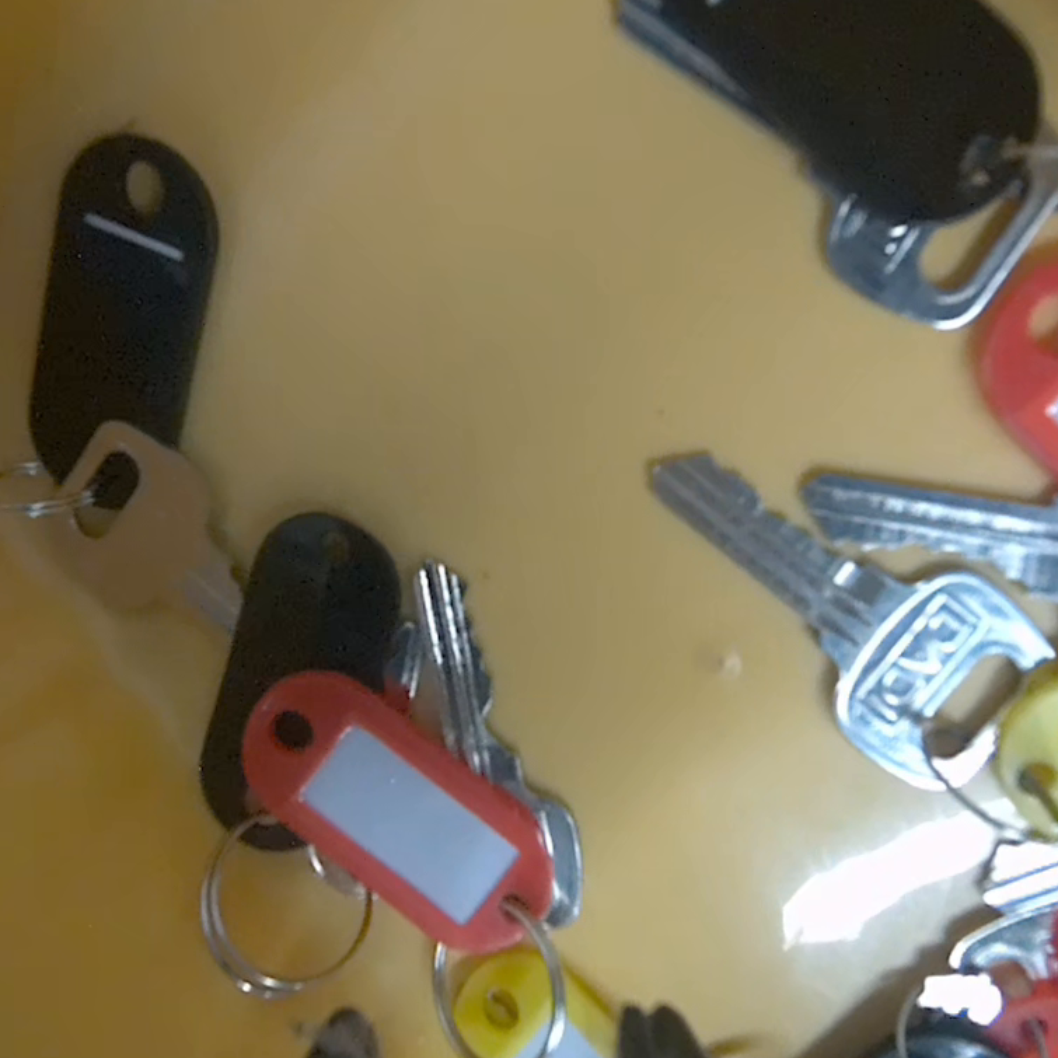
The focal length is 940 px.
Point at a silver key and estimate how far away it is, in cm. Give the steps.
Position in the image: (904, 638)
Edge pixels: (663, 463), (954, 689)
Apparent size = sqrt((954 - 663)^2 + (689 - 463)^2) = 368 px
Physical size: about 4.6 cm
Distance from the camera = focal length * physical size / apparent size = 940 * 4.6 / 368 = 11.8 cm
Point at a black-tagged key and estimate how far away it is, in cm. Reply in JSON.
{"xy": [138, 217], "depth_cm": 12.6}
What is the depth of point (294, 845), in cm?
14.4
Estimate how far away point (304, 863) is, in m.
0.145
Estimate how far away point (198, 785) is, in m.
0.142
